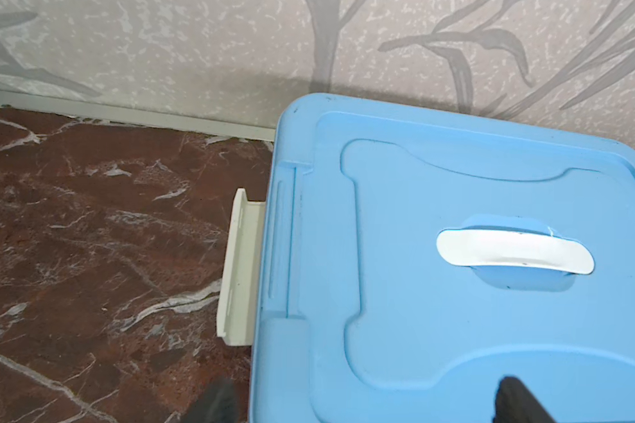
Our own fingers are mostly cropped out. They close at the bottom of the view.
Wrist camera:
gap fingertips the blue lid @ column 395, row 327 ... 15.5 cm.
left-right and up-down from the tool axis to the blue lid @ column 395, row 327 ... Right 1.9 cm, down 10.2 cm.
